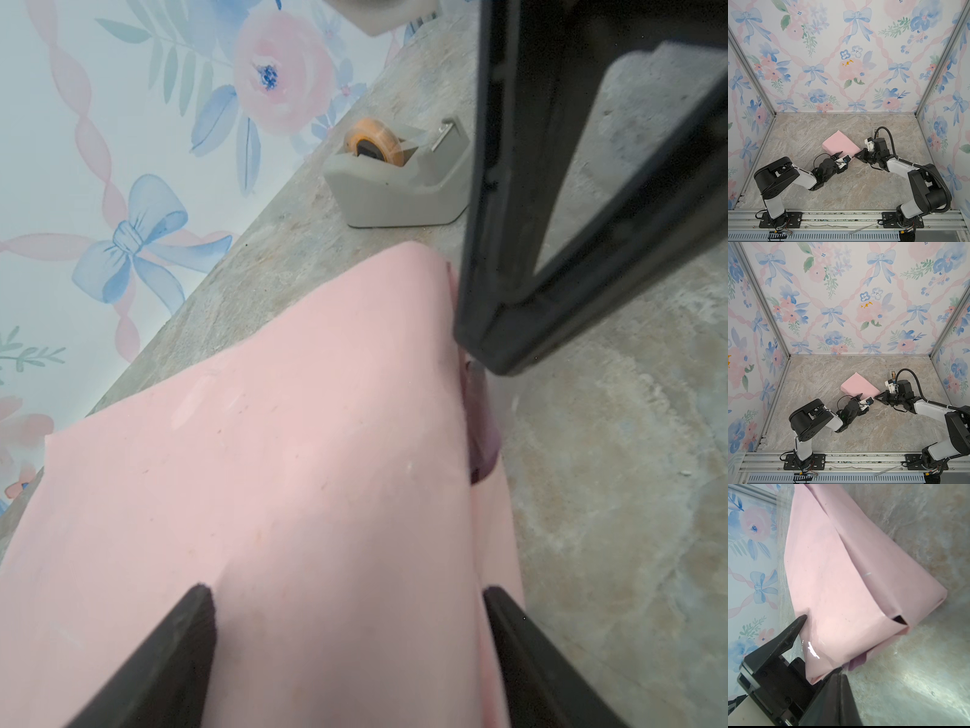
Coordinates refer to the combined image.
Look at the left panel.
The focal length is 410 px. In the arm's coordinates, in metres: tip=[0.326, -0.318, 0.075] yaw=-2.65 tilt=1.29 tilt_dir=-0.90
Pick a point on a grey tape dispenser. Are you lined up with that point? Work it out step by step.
Grey tape dispenser: pixel (398, 176)
Where the gripper would land if lowered vertically: (347, 608)
Offset right in the image ≈ 0.026 m
Offset up in the image ≈ 0.252 m
Image right, in the arm's axes = (cos(yaw), sin(yaw)) = (cos(-2.65), sin(-2.65)) = (-0.882, -0.472)
Image up, in the arm's axes = (-sin(yaw), cos(yaw)) = (0.472, -0.882)
Move = offset right × image right + offset up × image up = 0.026 × (-0.882, -0.472) + 0.252 × (0.472, -0.882) = (0.096, -0.235) m
New position = tip + move = (0.326, -0.318) + (0.096, -0.235) = (0.422, -0.553) m
Distance to move = √(0.096² + (-0.235)²) = 0.254 m
Lined up (within 0.02 m)? 0.254 ≥ 0.02, so no
